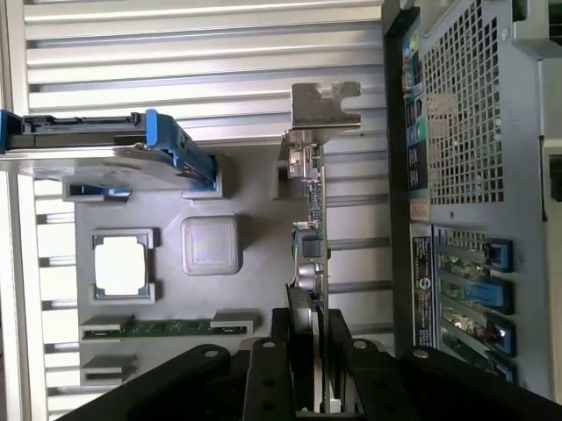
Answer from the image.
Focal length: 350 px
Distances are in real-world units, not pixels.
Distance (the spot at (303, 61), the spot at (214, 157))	12.7 cm.
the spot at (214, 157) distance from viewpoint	27.0 cm.
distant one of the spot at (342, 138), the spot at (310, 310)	The spot at (342, 138).
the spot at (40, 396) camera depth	31.5 cm.
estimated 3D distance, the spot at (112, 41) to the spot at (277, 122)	17.0 cm.
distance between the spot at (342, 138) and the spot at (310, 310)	21.3 cm.
